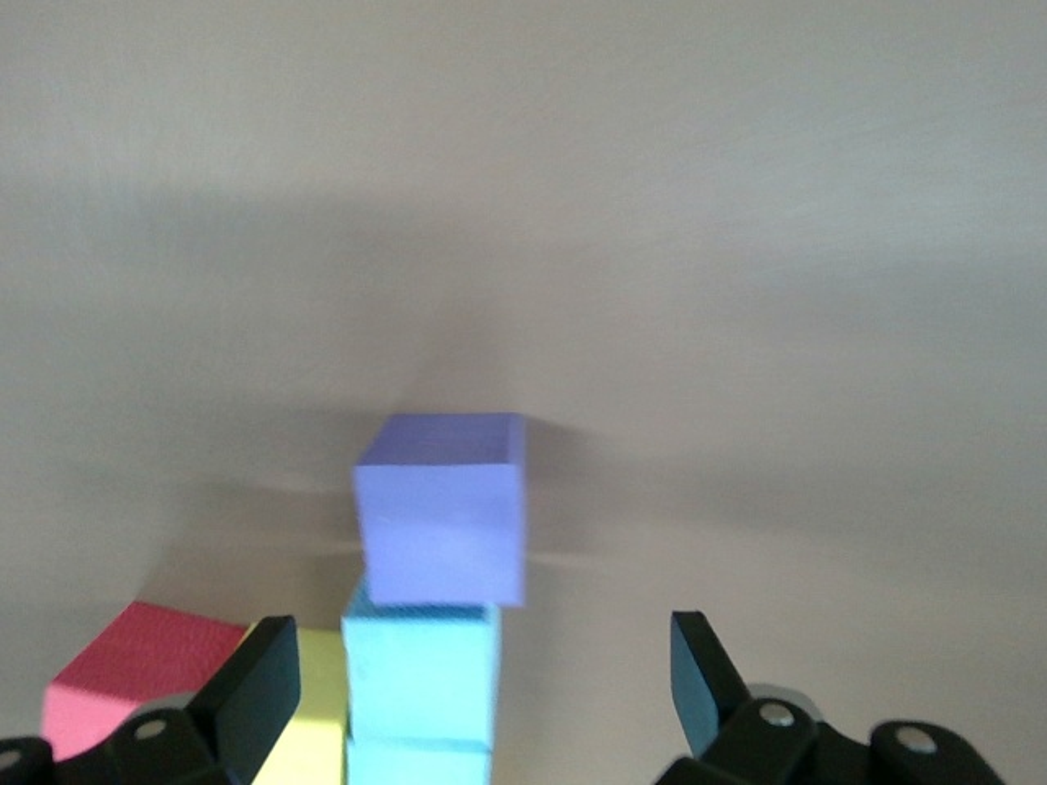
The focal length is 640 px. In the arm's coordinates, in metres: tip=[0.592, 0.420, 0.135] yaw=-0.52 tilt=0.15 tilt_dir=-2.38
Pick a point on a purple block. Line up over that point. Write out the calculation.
Purple block: pixel (444, 509)
Spot straight below the gripper: (503, 511)
Error right in the picture ≈ -0.022 m
Error up in the picture ≈ 0.001 m
Picture right, in the arm's axes = (cos(yaw), sin(yaw)) = (cos(-0.52), sin(-0.52)) = (0.868, -0.497)
Picture up, in the arm's axes = (-sin(yaw), cos(yaw)) = (0.497, 0.868)
Move = error right × picture right + error up × picture up = -0.022 × (0.868, -0.497) + 0.001 × (0.497, 0.868) = (-0.019, 0.012) m
Goal = tip + move = (0.592, 0.420) + (-0.019, 0.012) = (0.573, 0.432) m
Distance to move = √((-0.019)² + 0.012²) = 0.022 m
Lined up before moving (within 0.02 m)? 0.022 ≥ 0.02, so no
